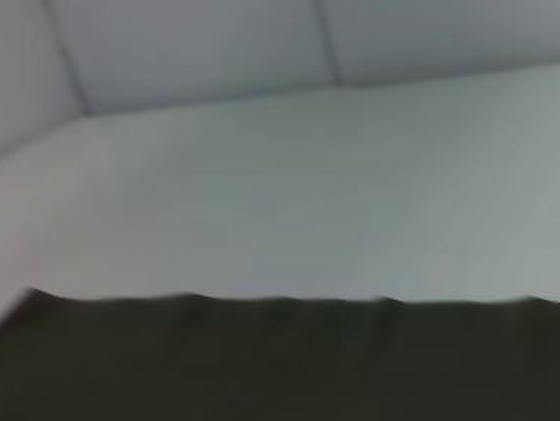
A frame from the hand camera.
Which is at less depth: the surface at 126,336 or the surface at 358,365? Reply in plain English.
The surface at 358,365 is closer to the camera.
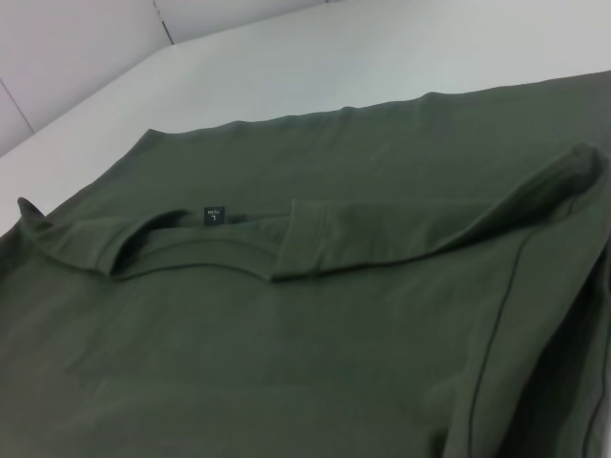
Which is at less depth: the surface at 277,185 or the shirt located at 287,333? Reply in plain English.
The shirt located at 287,333 is closer to the camera.
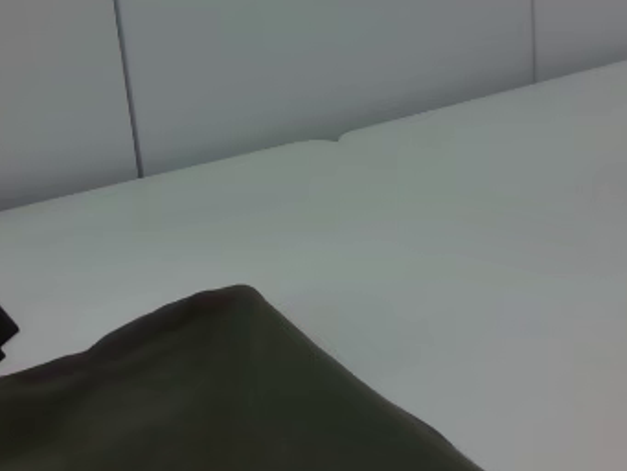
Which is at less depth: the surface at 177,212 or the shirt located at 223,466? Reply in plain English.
The shirt located at 223,466 is closer to the camera.
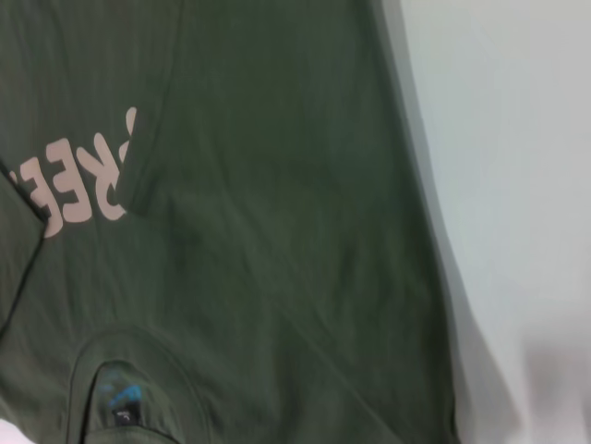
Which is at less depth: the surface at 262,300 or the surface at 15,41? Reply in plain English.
The surface at 262,300 is closer to the camera.
